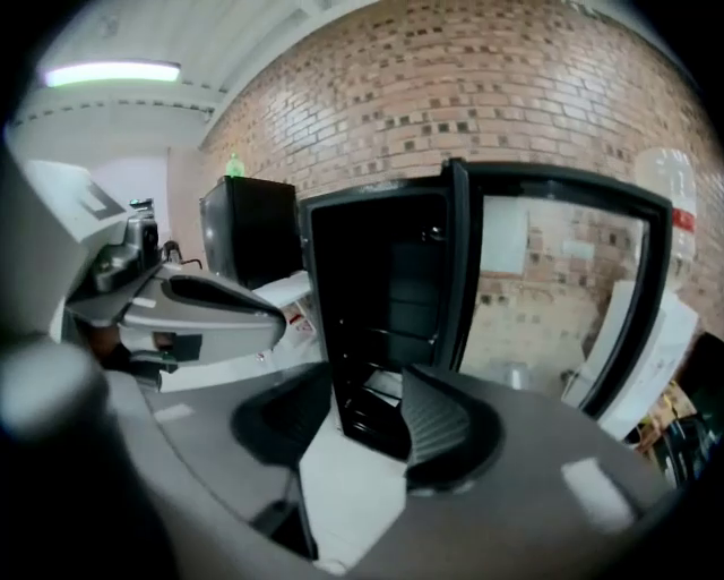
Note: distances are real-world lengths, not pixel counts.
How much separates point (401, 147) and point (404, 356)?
0.904 m

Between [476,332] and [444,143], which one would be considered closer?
[444,143]

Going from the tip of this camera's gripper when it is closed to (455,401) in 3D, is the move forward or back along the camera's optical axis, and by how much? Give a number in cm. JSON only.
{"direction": "back", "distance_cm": 5.6}

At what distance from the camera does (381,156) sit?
606mm

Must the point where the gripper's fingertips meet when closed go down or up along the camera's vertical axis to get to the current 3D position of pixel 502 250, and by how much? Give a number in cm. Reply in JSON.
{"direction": "up", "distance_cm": 10.4}

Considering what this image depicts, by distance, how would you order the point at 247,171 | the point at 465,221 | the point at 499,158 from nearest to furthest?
the point at 465,221, the point at 499,158, the point at 247,171

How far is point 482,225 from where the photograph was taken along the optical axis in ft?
0.672

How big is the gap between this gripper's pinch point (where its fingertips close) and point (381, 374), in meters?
0.825

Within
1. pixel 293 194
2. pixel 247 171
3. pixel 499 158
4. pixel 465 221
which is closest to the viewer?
pixel 465 221

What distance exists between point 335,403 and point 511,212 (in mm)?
773

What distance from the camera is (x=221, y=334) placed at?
7.9 cm

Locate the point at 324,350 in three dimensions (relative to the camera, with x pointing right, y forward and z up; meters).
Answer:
(-0.126, 0.521, -0.209)

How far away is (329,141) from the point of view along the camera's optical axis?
678mm

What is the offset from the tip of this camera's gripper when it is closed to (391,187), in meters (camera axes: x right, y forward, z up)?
(0.061, 0.185, 0.237)

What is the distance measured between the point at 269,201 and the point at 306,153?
13.97 inches

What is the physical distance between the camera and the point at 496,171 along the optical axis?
0.160m

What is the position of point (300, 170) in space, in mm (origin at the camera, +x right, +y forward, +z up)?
(-348, 808, 639)

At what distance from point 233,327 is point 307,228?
37.5 centimetres

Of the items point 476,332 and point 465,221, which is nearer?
point 465,221

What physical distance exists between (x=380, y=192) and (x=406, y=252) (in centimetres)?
34.0

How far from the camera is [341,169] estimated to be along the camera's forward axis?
70.3 cm

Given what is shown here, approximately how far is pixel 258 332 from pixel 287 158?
1134 millimetres

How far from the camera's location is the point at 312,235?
0.411 metres

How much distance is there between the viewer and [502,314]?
22.69 inches

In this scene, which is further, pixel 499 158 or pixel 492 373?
pixel 492 373

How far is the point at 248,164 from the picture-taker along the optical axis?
1.011 m

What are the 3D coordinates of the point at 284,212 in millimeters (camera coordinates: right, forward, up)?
(-390, 764, 364)
